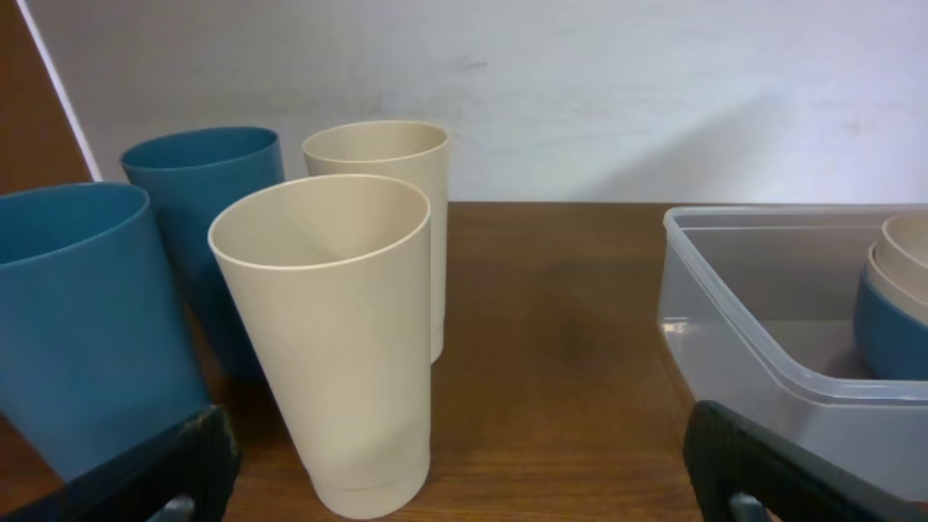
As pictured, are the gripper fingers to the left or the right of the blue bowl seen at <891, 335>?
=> Left
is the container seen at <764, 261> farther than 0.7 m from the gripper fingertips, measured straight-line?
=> No
